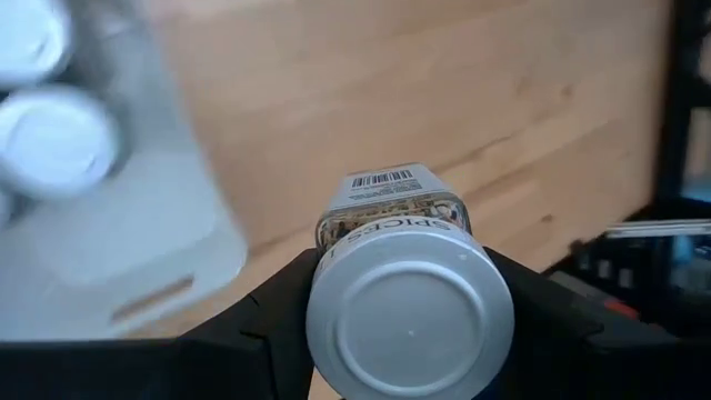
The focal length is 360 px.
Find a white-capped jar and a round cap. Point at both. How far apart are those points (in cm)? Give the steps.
White-capped jar: at (36, 20), depth ~ 14.8 cm
Round cap: at (411, 312), depth ~ 7.4 cm
Difference across the image ~ 17.5 cm
Depth difference = 14.8 - 7.4 = 7.4 cm
Distance = sqrt(difference across the image**2 + depth difference**2) = sqrt(17.5**2 + 7.4**2) = 19.0 cm
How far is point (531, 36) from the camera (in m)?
0.413
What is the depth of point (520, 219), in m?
0.497
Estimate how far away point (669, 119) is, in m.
0.578
